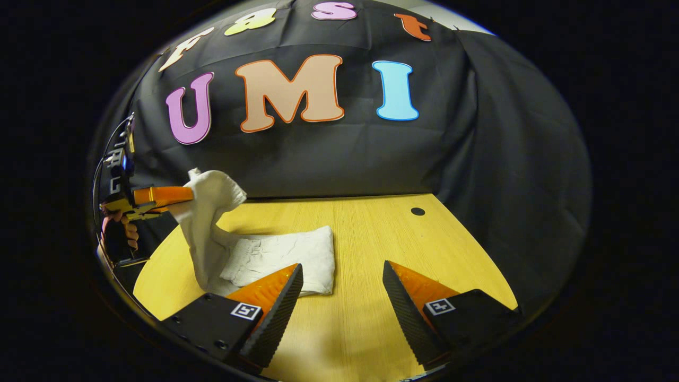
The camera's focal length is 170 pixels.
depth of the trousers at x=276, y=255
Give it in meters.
0.427m
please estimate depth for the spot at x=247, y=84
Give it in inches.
17.0in
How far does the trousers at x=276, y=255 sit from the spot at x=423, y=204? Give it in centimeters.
64.4cm
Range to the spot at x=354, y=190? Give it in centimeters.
73.8cm
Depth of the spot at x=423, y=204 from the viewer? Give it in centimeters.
71.3cm
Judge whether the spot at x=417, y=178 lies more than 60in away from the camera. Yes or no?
No
